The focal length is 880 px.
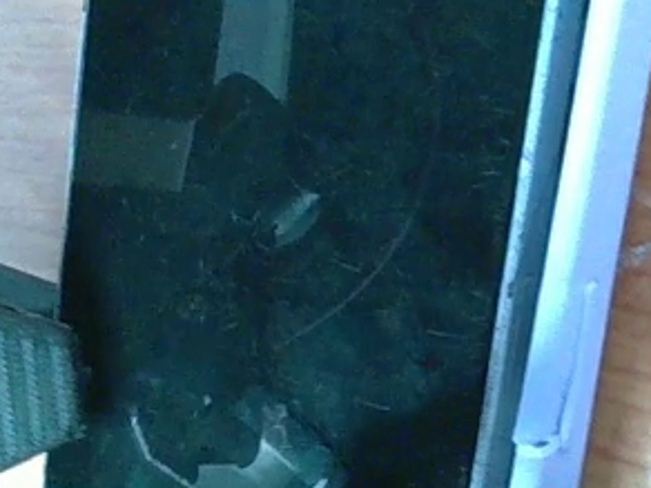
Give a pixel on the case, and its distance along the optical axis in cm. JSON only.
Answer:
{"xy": [589, 186], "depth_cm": 8.2}

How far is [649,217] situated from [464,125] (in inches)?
0.88

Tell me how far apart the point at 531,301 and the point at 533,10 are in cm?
2.8

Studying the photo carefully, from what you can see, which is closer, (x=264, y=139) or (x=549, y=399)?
(x=549, y=399)

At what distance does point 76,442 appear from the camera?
0.132 metres

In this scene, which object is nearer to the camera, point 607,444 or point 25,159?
point 607,444

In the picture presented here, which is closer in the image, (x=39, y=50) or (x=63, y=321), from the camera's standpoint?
(x=63, y=321)

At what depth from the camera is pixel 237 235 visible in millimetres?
109

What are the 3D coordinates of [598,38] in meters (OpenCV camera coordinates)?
(0.026, -0.019, 0.080)

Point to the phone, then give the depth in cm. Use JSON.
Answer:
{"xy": [311, 141], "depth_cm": 10.1}

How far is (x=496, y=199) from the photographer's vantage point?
0.086 m

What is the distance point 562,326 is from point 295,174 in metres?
0.036

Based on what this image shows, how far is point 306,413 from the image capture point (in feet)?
0.336

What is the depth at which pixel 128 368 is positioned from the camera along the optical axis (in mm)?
124

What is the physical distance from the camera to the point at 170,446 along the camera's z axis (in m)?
0.118

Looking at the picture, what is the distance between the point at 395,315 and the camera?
0.094 metres

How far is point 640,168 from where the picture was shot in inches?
3.58

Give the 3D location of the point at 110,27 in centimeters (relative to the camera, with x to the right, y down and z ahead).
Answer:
(-2.9, -3.0, 12.3)

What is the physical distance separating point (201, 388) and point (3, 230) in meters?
0.087
